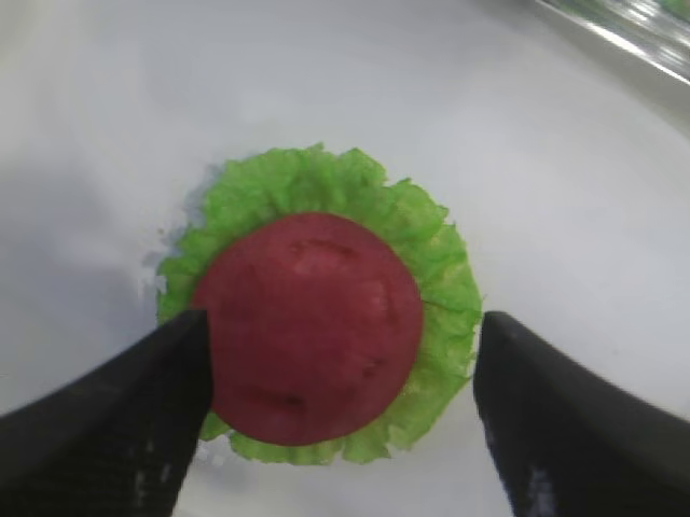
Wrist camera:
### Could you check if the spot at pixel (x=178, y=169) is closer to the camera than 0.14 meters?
No.

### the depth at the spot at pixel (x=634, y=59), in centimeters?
19.6 centimeters.

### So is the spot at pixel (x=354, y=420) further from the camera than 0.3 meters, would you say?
No.

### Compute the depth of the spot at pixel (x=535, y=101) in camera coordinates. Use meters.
0.204 meters.

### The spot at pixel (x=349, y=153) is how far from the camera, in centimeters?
19.1 centimeters.

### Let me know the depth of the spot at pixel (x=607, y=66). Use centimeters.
20.1 centimeters.

